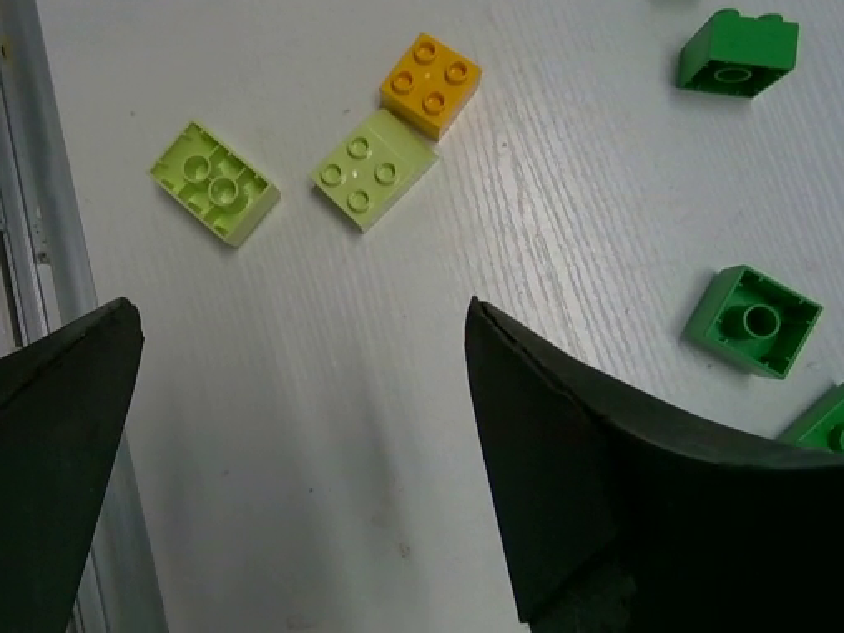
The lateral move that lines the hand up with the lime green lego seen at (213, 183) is 0.044 m left.
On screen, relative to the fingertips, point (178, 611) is lower.
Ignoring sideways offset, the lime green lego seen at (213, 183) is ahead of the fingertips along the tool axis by 0.115 m.
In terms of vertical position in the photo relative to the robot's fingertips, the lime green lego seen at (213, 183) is further up.
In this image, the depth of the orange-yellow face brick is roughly 0.276 m.
